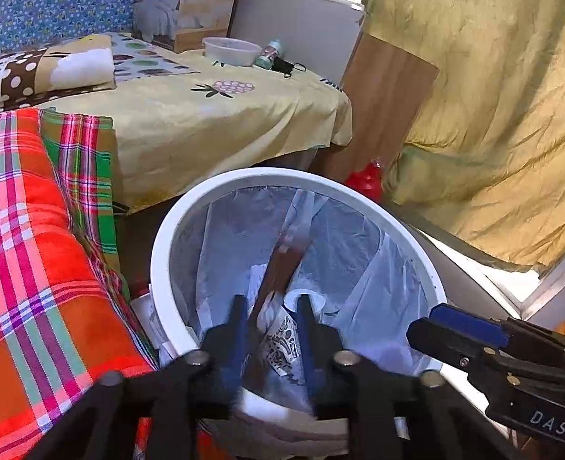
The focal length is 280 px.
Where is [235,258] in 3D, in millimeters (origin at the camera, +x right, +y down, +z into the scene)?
(-44, 27, 260)

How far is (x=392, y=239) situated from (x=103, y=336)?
0.228 meters

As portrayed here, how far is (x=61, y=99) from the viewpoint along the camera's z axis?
1.245 feet

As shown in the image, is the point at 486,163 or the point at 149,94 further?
the point at 486,163

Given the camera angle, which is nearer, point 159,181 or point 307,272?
point 307,272

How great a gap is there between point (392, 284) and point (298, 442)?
15.8 centimetres

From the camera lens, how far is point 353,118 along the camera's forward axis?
33.62 inches

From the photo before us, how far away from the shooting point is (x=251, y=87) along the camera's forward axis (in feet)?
2.106

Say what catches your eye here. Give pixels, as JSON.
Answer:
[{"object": "brown wrapper", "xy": [277, 266]}]

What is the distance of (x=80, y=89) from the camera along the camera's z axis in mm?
424

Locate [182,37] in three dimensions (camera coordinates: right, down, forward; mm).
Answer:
(-351, -686, 794)

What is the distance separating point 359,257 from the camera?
27.0cm

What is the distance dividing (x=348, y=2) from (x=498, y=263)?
1.017 m

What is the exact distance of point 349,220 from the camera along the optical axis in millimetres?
269

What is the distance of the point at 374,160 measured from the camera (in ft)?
2.863

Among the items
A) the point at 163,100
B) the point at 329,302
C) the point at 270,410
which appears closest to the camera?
the point at 270,410

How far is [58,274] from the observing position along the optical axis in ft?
0.381

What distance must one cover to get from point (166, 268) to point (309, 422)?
0.357ft
